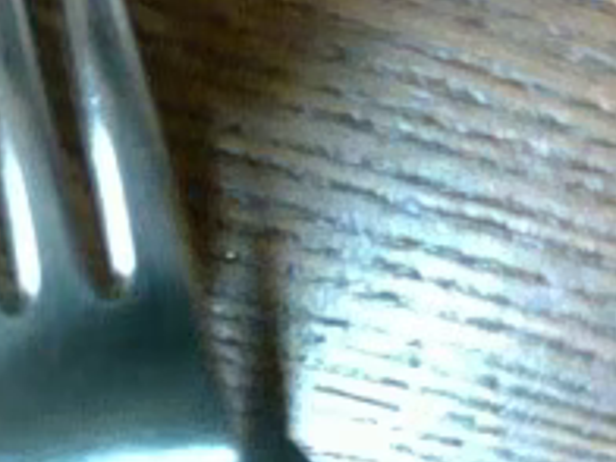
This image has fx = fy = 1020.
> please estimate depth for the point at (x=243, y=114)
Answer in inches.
3.2 inches
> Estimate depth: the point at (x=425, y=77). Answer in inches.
3.2 inches
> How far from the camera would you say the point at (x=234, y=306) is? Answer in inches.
3.5 inches
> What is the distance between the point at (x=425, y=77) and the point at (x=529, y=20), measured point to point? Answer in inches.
0.3 inches
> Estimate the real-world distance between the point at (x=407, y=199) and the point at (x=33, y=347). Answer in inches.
1.3 inches
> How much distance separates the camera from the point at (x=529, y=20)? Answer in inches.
3.2 inches
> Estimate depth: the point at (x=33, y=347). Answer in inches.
3.0 inches
